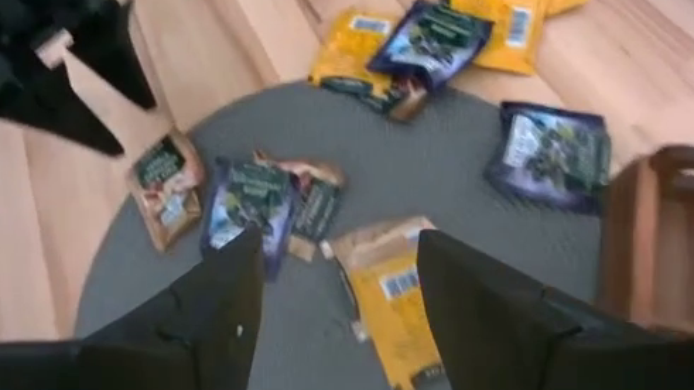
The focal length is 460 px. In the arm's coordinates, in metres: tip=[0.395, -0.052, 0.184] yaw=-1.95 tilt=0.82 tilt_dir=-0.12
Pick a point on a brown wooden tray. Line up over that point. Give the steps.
Brown wooden tray: pixel (680, 219)
Where the gripper would land: (401, 323)
Offset right in the picture ≈ 0.158 m
Offset up in the picture ≈ 0.051 m
Picture right, in the arm's axes = (cos(yaw), sin(yaw)) = (cos(-1.95), sin(-1.95)) = (-0.370, -0.929)
Picture up, in the arm's axes = (-sin(yaw), cos(yaw)) = (0.929, -0.370)
Move = offset right * picture right + offset up * picture up = 0.158 * (-0.370, -0.929) + 0.051 * (0.929, -0.370) = (-0.011, -0.166) m
New position = tip + move = (0.395, -0.052) + (-0.011, -0.166) = (0.384, -0.218) m
Distance to move = sqrt((-0.011)^2 + (-0.166)^2) = 0.166 m
Lined up before moving (within 0.02 m)? 0.166 >= 0.02, so no
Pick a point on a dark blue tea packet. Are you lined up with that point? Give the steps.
Dark blue tea packet: pixel (253, 195)
Where the gripper would land: (401, 323)
Offset right in the picture ≈ -0.094 m
Offset up in the picture ≈ 0.087 m
Picture right, in the arm's axes = (cos(yaw), sin(yaw)) = (cos(-1.95), sin(-1.95)) = (-0.370, -0.929)
Picture up, in the arm's axes = (-sin(yaw), cos(yaw)) = (0.929, -0.370)
Move = offset right * picture right + offset up * picture up = -0.094 * (-0.370, -0.929) + 0.087 * (0.929, -0.370) = (0.116, 0.055) m
New position = tip + move = (0.395, -0.052) + (0.116, 0.055) = (0.511, 0.003) m
Distance to move = sqrt(0.116^2 + 0.055^2) = 0.128 m
Lined up (within 0.02 m)? 0.128 >= 0.02, so no
